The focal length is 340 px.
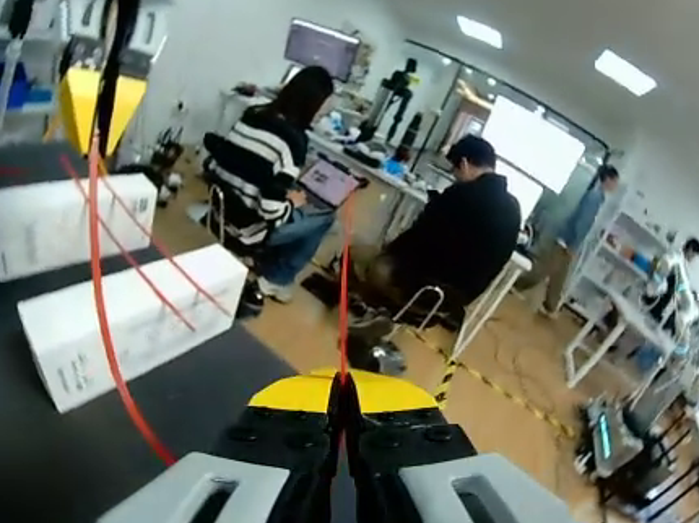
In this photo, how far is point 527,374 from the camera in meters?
2.18

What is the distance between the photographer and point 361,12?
3.67 meters

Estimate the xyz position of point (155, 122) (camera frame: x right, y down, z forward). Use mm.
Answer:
(-1641, -1127, 2369)

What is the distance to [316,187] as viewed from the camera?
1.54m

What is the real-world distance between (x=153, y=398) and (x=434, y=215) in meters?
1.17

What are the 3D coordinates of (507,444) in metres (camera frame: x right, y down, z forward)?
(0.846, 1.009, 1.519)

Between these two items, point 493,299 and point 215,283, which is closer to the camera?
point 215,283

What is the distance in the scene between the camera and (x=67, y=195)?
0.34 metres

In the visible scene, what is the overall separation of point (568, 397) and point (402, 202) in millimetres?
1985

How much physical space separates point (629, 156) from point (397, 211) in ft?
12.10

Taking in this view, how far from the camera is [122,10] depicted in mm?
134

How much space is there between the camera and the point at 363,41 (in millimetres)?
4077

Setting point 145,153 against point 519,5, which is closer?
point 145,153

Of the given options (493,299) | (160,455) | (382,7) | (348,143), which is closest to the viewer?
(160,455)

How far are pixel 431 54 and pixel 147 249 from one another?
17.936 feet

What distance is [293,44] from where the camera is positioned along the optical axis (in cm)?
222.0

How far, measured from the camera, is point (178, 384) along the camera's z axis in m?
0.35
